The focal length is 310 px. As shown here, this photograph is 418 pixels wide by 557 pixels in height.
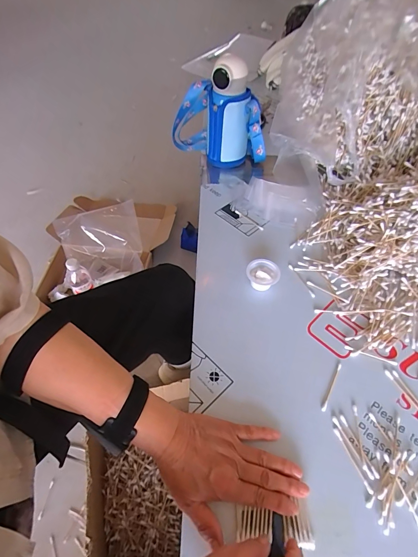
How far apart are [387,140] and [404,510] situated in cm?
59.3

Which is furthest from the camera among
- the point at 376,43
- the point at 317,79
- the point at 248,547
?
the point at 317,79

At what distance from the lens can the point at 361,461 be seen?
1.212ft

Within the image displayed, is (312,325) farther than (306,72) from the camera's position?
No

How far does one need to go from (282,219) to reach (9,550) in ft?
1.938

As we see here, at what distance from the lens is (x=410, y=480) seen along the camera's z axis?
357 millimetres

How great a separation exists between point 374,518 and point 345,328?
23.2 cm

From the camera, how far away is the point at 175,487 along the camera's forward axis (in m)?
0.331

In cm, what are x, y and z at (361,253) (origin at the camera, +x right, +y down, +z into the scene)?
(25.2, -4.1, 51.4)

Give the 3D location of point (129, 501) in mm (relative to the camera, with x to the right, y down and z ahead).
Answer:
(-169, 475, 661)

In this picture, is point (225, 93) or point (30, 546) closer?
point (30, 546)

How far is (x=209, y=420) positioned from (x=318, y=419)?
0.459ft

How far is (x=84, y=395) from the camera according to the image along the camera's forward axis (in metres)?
0.308

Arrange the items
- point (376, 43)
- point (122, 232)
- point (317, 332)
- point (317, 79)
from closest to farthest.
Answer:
point (317, 332) < point (376, 43) < point (317, 79) < point (122, 232)

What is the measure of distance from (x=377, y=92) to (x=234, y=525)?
2.366ft

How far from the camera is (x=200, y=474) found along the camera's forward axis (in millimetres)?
331

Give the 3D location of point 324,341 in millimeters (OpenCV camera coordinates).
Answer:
(173, 95, 466)

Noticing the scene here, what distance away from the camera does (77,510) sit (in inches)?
27.29

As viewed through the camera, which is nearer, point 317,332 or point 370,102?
point 317,332

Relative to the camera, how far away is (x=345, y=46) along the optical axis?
0.566 m

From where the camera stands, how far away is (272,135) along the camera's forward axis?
0.624m

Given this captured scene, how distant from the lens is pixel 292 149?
0.592 metres

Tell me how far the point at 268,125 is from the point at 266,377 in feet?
2.302
